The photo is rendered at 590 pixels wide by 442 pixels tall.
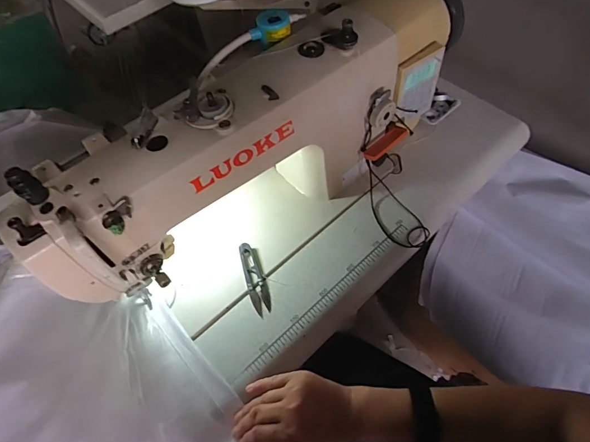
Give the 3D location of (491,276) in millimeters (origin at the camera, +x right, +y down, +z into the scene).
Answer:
(372, 105, 714)

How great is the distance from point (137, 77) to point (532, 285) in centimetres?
207.5

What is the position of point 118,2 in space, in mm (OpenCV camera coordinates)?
(-437, -543, 957)

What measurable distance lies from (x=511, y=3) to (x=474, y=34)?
0.673 feet

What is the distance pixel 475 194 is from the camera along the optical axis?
2.569ft

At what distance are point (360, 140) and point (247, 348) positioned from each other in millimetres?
317

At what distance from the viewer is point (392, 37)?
17.70 inches

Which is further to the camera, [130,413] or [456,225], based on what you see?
[456,225]

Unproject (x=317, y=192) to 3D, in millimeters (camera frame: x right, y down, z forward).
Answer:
(34, -44, 581)

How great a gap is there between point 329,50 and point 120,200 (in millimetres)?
274

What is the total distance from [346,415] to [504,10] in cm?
109.3

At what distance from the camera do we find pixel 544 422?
0.403 m

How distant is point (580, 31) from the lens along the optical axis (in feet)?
2.125

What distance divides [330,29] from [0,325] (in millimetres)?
483

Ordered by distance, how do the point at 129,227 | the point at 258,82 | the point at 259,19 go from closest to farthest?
the point at 129,227
the point at 258,82
the point at 259,19

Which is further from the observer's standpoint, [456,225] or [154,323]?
[456,225]

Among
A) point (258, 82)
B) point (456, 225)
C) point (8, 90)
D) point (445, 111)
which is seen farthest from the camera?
point (8, 90)

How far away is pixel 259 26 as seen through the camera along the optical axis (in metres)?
0.462

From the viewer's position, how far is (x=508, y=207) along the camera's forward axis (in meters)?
0.792

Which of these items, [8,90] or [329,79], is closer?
[329,79]

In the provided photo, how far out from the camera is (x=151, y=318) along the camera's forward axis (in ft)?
1.670

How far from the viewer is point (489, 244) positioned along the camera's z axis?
2.455ft

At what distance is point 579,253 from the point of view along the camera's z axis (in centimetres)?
72.0
